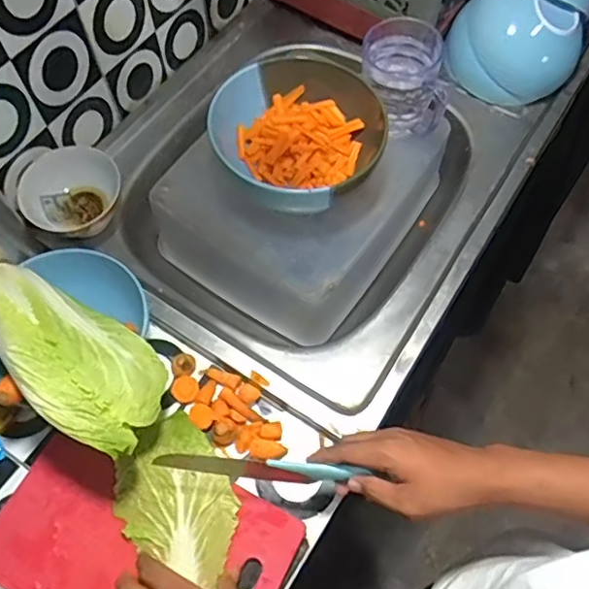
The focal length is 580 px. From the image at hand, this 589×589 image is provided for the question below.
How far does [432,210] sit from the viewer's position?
0.855m

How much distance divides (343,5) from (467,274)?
44.4 centimetres

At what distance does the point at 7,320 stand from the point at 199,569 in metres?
0.302

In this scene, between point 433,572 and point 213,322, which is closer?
point 213,322

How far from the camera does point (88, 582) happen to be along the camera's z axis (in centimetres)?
56.8

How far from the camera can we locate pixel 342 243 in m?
0.709

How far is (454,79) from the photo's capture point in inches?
33.66

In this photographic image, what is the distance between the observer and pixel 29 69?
640 mm

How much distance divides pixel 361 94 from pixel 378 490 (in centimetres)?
45.8

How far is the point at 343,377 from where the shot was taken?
0.657m

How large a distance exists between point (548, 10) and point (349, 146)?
0.331m

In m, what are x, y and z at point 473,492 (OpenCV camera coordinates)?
(0.142, 0.157, 0.462)

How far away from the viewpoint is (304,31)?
3.022 feet

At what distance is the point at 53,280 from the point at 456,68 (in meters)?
0.626

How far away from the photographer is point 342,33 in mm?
888

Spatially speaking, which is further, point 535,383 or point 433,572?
point 535,383

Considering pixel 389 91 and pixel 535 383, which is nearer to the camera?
pixel 389 91

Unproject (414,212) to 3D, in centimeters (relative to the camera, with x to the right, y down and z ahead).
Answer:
(16.9, -11.4, 80.9)

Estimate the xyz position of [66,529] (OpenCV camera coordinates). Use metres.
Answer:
(-0.227, 0.234, 0.587)

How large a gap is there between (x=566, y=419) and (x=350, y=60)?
110.7 cm

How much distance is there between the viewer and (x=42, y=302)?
590 millimetres

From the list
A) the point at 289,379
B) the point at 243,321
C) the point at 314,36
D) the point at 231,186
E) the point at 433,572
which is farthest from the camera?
the point at 433,572

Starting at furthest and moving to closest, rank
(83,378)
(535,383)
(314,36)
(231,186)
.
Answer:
(535,383)
(314,36)
(231,186)
(83,378)
